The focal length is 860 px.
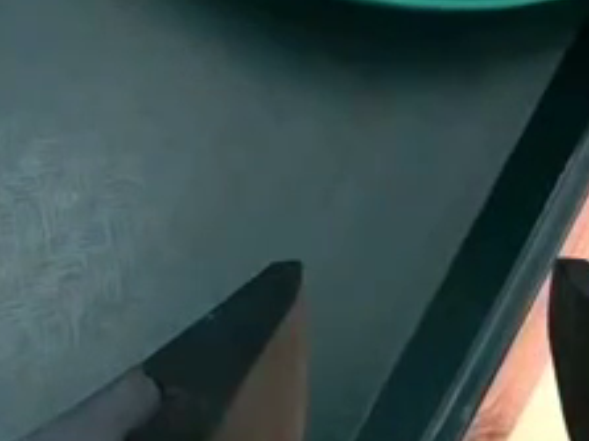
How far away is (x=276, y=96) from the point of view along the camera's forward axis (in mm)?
258

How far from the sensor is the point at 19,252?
0.243m

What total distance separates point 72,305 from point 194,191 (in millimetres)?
45

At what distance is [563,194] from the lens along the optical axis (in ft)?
0.821

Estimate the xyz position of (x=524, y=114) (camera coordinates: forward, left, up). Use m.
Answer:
(0.265, -0.073, 0.034)

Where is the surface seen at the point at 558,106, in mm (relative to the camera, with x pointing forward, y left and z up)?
(264, -84, 36)

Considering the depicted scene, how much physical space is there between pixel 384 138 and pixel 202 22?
0.066 metres

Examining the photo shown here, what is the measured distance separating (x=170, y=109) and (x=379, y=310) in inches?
3.34

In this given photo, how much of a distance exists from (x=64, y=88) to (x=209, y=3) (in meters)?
0.050

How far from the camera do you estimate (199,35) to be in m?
0.258

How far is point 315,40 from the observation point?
0.262m

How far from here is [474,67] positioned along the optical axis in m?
0.266

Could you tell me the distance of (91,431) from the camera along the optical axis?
0.218 feet

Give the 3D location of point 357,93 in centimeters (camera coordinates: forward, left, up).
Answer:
(26.0, -2.0, 3.9)

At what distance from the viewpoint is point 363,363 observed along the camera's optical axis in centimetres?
24.8

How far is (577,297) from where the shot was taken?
9.3 centimetres
